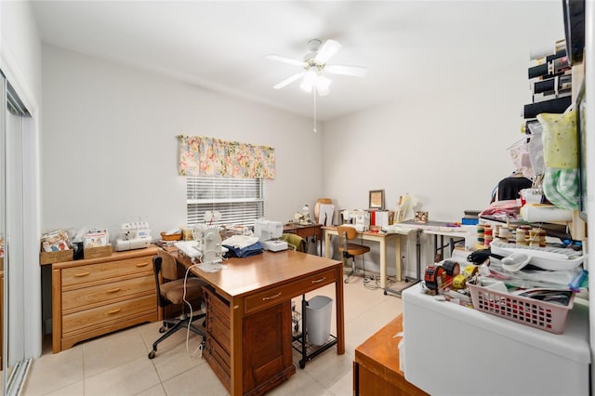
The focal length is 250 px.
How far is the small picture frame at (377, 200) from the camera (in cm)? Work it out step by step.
Edges: (377, 189), (377, 209)
Physical span ≈ 34.0 cm
Apparent span = 209 - 189 = 20 px
Distance = focal length · physical span / apparent span = 250 · 34.0 / 20 = 425.0 cm
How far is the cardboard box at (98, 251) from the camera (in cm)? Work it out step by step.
Edges: (83, 254), (113, 249)
Physical span ≈ 28.9 cm
Apparent span = √((113 - 83)² + (254 - 249)²) = 30 px
Distance = focal length · physical span / apparent span = 250 · 28.9 / 30 = 240.8 cm
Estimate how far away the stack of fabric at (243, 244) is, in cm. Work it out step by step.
Edges: (222, 246), (263, 246)
Physical span ≈ 39.0 cm
Apparent span = 263 - 222 = 41 px
Distance = focal length · physical span / apparent span = 250 · 39.0 / 41 = 237.8 cm
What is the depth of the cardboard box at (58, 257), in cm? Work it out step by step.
Edges: (39, 258), (73, 255)
Physical span ≈ 29.4 cm
Apparent span = √((73 - 39)² + (258 - 255)²) = 34 px
Distance = focal length · physical span / apparent span = 250 · 29.4 / 34 = 216.2 cm
